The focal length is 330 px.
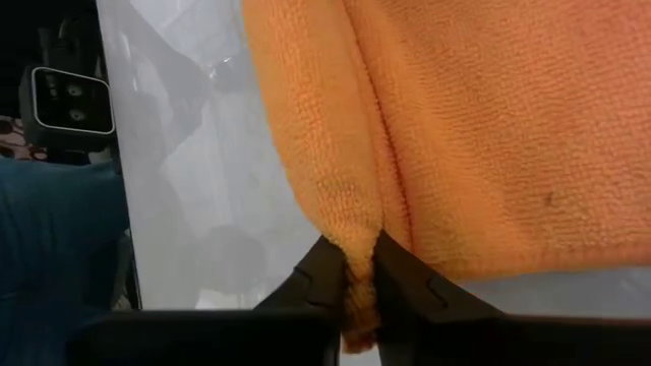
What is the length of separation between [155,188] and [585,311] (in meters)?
0.198

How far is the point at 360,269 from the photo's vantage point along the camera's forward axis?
0.087 metres

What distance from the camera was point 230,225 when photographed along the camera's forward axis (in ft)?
0.513

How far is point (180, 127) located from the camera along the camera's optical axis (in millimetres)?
176

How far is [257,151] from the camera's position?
14.8 centimetres

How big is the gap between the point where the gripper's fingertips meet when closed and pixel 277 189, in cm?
4.9

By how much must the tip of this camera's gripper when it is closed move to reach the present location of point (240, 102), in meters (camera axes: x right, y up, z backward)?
(-0.051, 0.057, -0.046)

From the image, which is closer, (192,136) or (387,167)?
(387,167)

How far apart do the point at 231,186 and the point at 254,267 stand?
0.039 metres

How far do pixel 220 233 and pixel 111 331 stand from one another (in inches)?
5.08

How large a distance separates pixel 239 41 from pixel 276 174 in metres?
0.068

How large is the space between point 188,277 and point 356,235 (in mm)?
121

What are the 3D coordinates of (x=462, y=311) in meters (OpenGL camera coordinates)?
(0.024, -0.022, -0.058)

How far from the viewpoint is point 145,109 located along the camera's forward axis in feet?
0.635

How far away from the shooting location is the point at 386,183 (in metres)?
0.113

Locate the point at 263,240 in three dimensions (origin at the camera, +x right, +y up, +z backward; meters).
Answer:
(-0.028, -0.025, -0.146)

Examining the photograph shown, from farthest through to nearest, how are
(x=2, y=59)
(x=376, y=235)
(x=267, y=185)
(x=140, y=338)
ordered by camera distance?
(x=2, y=59) → (x=267, y=185) → (x=376, y=235) → (x=140, y=338)

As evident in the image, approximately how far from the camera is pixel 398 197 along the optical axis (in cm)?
11.4

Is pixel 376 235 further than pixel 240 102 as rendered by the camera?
No

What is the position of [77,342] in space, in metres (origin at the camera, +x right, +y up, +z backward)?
(-0.027, -0.017, -0.035)

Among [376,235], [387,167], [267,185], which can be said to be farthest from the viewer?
[267,185]

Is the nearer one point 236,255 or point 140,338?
point 140,338

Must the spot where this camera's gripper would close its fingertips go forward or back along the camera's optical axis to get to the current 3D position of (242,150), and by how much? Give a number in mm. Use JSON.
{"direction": "forward", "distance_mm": 43}

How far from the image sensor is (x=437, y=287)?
0.068 m

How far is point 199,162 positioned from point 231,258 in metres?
0.052

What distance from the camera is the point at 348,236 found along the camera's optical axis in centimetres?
8.9

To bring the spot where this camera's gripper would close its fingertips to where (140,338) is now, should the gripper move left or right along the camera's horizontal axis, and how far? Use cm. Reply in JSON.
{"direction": "left", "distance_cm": 3.1}
